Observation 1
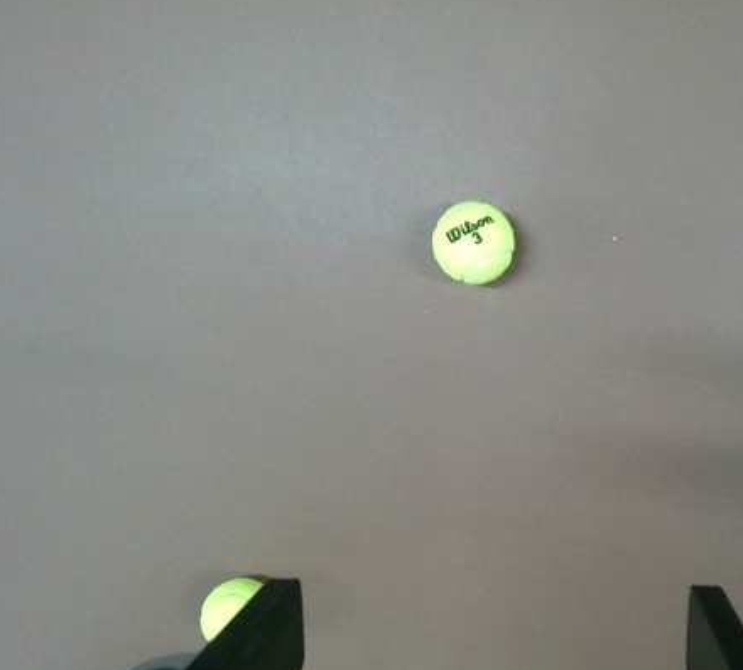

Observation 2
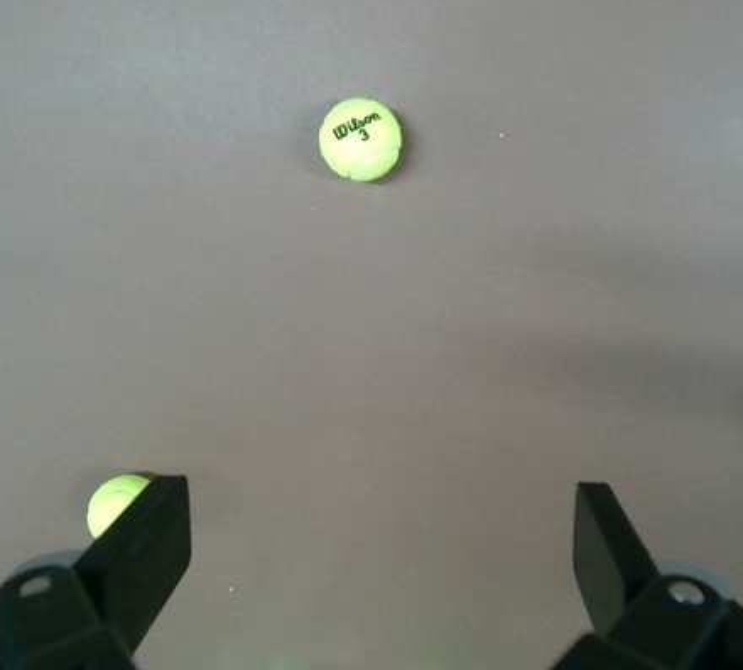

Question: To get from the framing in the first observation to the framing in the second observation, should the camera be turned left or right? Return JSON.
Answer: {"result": "right"}

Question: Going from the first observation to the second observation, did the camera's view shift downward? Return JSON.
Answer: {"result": "yes"}

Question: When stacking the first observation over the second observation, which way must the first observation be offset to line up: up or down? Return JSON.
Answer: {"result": "up"}

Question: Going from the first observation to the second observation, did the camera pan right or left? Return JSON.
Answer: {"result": "right"}

